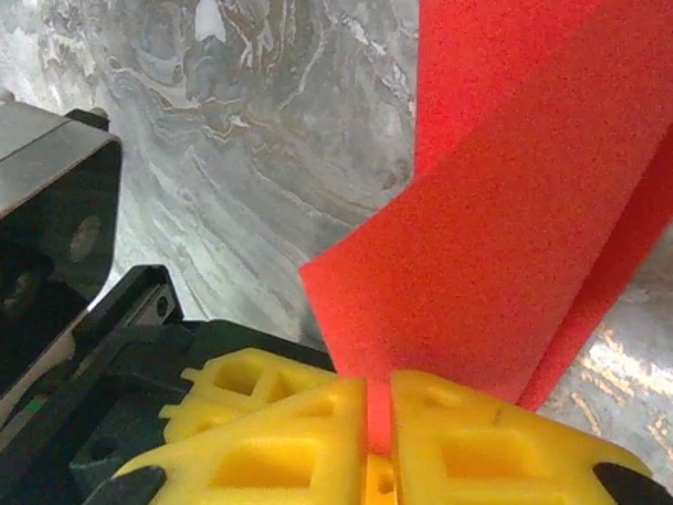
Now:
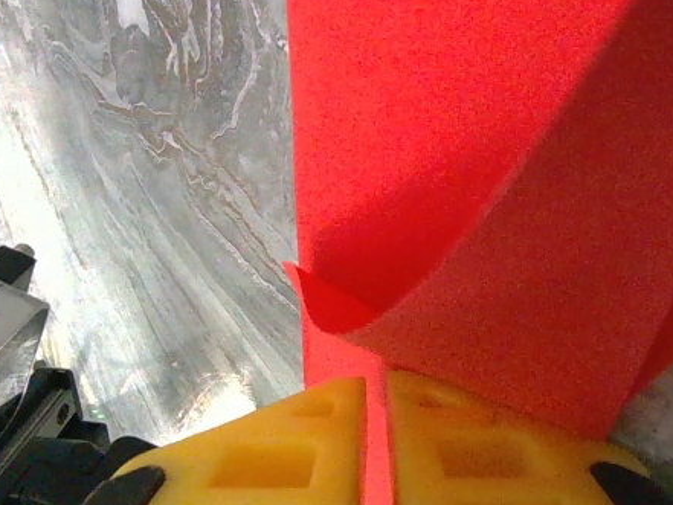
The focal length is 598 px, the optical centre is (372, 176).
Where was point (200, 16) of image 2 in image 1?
[276, 15]
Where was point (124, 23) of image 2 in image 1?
[200, 37]
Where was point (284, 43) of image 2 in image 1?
[349, 20]
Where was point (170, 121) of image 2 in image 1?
[239, 105]
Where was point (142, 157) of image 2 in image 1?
[207, 145]
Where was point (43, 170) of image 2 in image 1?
hidden
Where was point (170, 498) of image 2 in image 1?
on the gripper
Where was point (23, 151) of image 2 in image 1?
hidden
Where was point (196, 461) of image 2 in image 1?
on the gripper
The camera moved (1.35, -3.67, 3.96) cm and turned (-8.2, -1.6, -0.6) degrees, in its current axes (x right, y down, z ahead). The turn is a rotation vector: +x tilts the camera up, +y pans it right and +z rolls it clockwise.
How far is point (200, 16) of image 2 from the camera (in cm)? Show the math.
In image 1: (276, 15)
Lens distortion: small
Corrected for the turn = (276, 15) rotated by (8.2, 1.6, 0.6) degrees = (291, -81)
Parallax in y = -81 − 16 = -97 px
Pixels from centre = -81 − 176 = -257 px
Depth = (focal length × move down − pixels from centre × move ahead) ÷ parallax = (598 × (-3.67) − (-257) × 3.96) ÷ (-97) = (-2194.66 − (-1017.72)) ÷ (-97) = -1176.94 ÷ (-97) = 12.1 cm
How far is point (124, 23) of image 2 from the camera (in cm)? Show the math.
In image 1: (200, 37)
Lens distortion: small
Corrected for the turn = (200, 37) rotated by (8.2, 1.6, 0.6) degrees = (213, -57)
Parallax in x = 213 − 124 = 89 px
Pixels from centre = 213 − 372 = -159 px
Depth = (focal length × move right − pixels from centre × move ahead) ÷ parallax = (598 × 1.35 − (-159) × 3.96) ÷ 89 = (807.3 − (-629.64)) ÷ 89 = 1436.94 ÷ 89 = 16.1 cm
